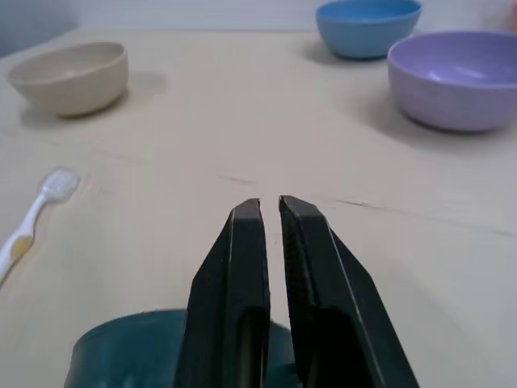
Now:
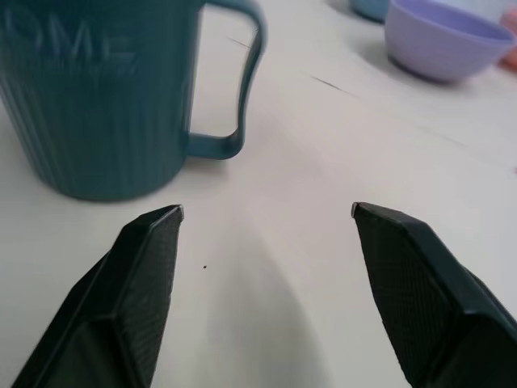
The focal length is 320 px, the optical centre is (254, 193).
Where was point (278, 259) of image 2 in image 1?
out of view
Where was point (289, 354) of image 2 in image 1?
out of view
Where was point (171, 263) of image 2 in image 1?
on the gripper
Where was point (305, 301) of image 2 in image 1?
out of view
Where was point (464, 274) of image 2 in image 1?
on the gripper
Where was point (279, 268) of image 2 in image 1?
out of view
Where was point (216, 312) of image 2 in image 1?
out of view
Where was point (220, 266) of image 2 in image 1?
out of view
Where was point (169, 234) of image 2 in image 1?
on the gripper
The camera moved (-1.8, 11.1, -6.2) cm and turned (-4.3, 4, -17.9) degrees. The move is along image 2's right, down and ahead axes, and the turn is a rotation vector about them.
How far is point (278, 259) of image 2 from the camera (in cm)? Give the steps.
Same point in image 1: out of view, so can't triangulate
Depth by eye ≈ 14.3 cm
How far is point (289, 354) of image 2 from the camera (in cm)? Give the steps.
Same point in image 1: out of view, so can't triangulate
Depth by eye ≈ 11.7 cm
